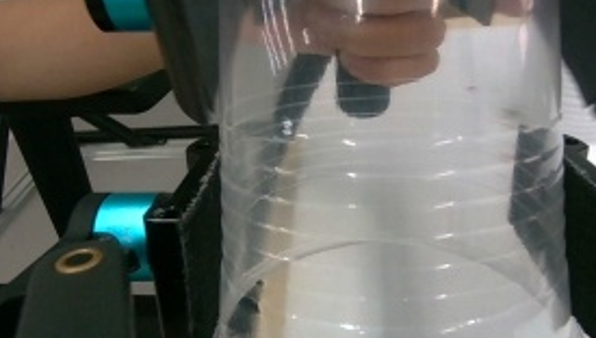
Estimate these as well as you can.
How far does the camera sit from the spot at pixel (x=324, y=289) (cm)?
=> 8.3
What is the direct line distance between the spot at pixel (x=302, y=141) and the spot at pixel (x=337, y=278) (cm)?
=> 2.5
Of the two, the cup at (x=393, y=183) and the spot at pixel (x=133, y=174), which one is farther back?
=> spot at pixel (x=133, y=174)
